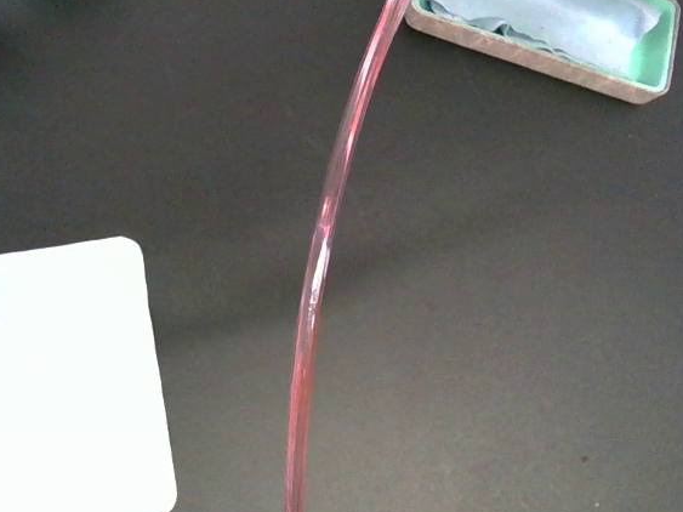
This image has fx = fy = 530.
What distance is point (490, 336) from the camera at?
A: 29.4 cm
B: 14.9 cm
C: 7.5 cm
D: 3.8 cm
A
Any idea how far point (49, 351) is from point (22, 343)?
1.3 cm.
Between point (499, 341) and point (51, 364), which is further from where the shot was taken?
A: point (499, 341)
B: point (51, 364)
A
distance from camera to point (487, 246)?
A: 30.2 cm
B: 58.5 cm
A
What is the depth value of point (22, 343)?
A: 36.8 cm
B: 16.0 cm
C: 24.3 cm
C
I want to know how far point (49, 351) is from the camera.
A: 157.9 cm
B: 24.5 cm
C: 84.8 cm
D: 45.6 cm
B
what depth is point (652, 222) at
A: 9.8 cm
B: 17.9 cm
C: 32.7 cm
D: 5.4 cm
C
